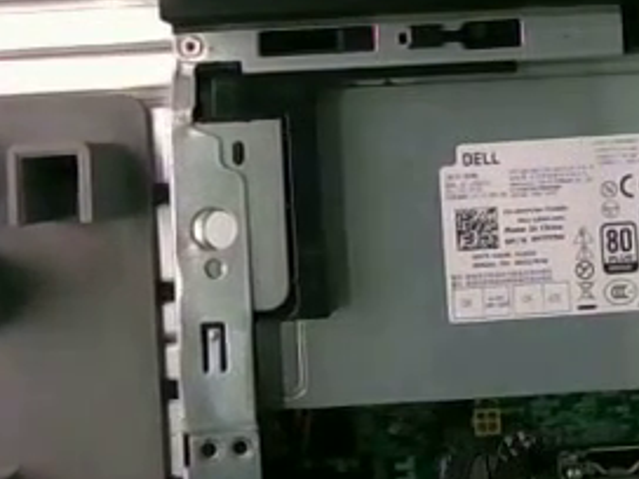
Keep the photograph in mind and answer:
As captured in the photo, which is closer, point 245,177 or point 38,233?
point 245,177

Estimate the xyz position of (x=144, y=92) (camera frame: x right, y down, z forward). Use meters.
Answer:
(-0.071, -0.060, 0.386)

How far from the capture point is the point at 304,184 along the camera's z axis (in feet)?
0.700

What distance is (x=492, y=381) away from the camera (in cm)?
22.4

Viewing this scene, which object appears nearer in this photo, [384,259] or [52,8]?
[384,259]

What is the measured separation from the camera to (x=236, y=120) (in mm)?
214

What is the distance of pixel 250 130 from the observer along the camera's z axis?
0.696ft

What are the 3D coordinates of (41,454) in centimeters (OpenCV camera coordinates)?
(-10.9, 8.4, 39.6)

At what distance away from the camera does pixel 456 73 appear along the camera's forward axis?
0.713ft

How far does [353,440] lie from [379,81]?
0.539ft

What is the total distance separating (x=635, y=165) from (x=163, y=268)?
0.741 feet

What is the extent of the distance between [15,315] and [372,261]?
21.7cm

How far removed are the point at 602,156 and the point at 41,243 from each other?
0.249 meters

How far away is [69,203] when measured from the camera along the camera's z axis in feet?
1.235

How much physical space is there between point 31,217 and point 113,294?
51 millimetres

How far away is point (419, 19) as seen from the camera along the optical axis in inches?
8.21

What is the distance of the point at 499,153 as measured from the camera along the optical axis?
0.718 ft

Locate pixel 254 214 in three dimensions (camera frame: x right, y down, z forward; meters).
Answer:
(-0.014, -0.006, 0.214)

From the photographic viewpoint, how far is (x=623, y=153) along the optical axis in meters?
0.216

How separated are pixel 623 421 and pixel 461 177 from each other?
0.611ft

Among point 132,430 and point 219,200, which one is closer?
point 219,200
